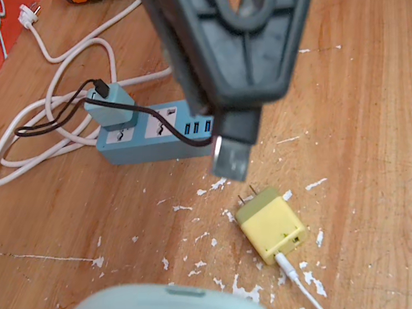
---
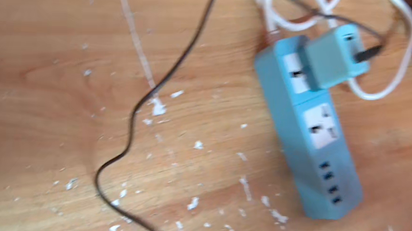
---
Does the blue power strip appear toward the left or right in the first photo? Left.
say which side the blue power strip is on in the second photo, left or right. Right.
